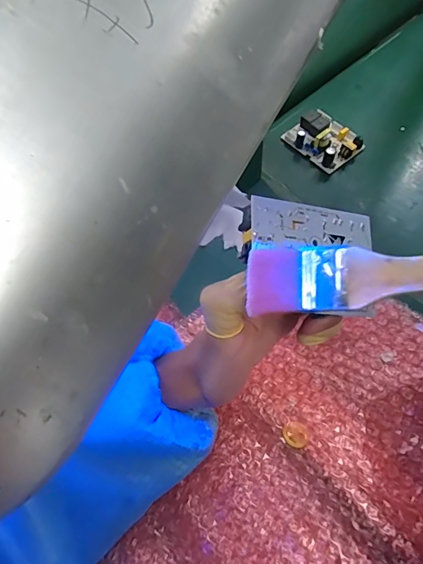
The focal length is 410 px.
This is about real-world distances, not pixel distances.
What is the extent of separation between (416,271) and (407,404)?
7.49 inches

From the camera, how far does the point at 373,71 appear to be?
22.13 inches

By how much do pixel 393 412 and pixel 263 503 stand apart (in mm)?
123

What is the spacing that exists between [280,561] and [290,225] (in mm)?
237

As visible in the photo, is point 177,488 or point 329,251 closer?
point 329,251

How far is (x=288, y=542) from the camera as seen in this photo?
29.2 centimetres

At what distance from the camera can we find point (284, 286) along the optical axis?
197mm

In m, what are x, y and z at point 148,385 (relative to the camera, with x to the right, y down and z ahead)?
(-0.039, 0.064, 0.253)

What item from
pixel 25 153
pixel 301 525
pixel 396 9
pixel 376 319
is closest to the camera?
pixel 25 153

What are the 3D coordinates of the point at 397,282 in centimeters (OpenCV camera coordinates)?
(8.1, 0.0, 17.7)

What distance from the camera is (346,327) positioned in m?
0.356

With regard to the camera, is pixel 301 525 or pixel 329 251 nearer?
pixel 329 251

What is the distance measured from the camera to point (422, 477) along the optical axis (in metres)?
0.301

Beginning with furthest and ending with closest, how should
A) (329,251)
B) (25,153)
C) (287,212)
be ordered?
(287,212) → (329,251) → (25,153)

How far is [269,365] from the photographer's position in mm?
346

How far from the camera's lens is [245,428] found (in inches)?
13.05

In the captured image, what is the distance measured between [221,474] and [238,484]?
1.5cm

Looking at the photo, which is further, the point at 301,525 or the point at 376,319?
the point at 376,319

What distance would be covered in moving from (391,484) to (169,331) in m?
0.200

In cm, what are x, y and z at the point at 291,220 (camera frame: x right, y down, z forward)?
(4.5, -3.4, 22.8)

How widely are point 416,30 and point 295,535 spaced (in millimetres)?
681

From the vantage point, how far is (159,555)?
299 millimetres

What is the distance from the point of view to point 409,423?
0.319 meters
